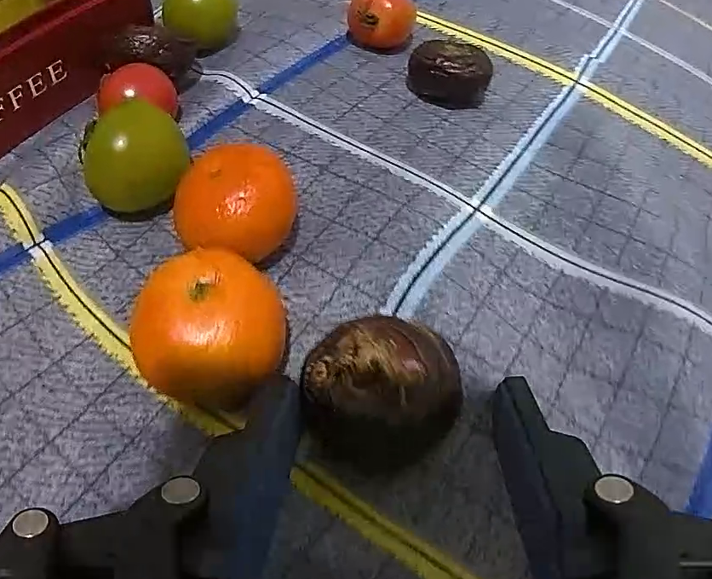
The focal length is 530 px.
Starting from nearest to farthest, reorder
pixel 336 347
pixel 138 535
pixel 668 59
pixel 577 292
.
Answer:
pixel 138 535
pixel 336 347
pixel 577 292
pixel 668 59

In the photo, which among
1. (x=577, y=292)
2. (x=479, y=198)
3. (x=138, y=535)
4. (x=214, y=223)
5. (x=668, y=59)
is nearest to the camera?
(x=138, y=535)

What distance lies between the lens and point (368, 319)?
126mm

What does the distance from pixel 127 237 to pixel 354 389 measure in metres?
0.098

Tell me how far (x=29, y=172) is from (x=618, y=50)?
31.2 cm

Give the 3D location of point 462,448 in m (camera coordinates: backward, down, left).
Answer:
(-0.131, 0.042, -0.027)

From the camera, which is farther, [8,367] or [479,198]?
[479,198]

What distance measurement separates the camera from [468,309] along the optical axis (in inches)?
6.11

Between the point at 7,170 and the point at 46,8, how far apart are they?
0.220 feet

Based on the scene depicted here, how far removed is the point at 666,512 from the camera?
66 millimetres

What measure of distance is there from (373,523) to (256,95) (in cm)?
17.1

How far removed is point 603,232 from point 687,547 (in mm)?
137

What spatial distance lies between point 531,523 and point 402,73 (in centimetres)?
19.9

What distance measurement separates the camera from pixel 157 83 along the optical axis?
0.176 metres

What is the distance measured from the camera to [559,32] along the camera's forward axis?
26.0 centimetres

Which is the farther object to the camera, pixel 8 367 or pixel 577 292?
pixel 577 292

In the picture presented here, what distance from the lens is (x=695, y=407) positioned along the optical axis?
0.449 ft

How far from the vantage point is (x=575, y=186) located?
0.189 metres

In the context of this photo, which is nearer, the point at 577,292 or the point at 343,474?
the point at 343,474

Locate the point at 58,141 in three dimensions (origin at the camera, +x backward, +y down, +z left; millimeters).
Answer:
(-184, -58, 124)

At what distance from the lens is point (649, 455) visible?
0.129 metres

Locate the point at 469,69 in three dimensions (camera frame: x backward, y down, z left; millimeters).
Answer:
(-195, -89, -45)

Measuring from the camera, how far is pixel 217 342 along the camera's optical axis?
0.381 ft
